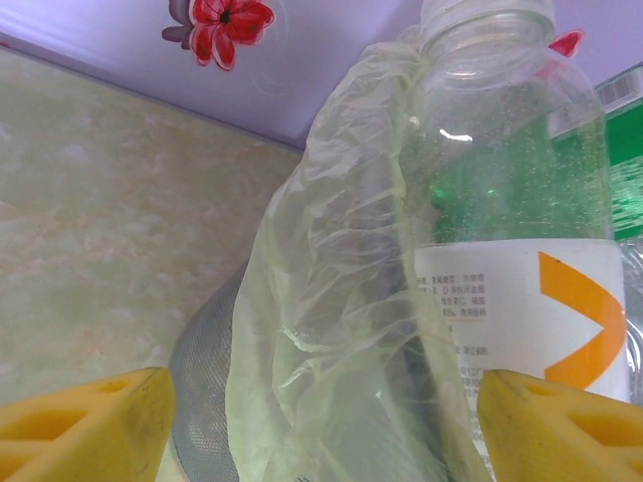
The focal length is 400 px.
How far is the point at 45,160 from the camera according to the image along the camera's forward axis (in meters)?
0.33

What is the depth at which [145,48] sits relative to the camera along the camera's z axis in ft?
1.24

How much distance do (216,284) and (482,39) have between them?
30.9 cm

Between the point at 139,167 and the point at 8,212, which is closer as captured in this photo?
the point at 8,212

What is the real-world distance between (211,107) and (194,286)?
8.48 inches

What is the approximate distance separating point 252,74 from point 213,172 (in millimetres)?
112

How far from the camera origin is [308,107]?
0.47 metres

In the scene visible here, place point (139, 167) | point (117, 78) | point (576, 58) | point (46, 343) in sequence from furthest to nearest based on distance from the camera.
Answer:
1. point (576, 58)
2. point (117, 78)
3. point (139, 167)
4. point (46, 343)

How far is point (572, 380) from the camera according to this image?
0.09 m

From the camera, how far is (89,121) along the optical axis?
0.36 meters

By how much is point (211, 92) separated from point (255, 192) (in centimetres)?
11.9

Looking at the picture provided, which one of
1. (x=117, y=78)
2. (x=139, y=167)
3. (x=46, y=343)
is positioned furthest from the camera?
(x=117, y=78)

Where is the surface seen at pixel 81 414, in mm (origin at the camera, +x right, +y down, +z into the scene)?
(-45, 33, 74)

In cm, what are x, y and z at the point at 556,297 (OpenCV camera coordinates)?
(5.6, 1.4, 9.3)

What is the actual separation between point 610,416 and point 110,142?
40.6 centimetres

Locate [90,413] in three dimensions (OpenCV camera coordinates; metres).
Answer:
(-0.043, 0.032, 0.073)

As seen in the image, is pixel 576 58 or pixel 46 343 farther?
pixel 576 58

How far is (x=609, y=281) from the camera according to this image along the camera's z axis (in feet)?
0.32

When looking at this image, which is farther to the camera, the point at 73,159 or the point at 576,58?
the point at 576,58

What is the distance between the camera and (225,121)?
0.47 metres

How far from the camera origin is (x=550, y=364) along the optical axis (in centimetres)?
9.1

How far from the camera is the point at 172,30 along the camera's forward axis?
364mm

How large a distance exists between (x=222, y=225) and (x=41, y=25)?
0.24 meters
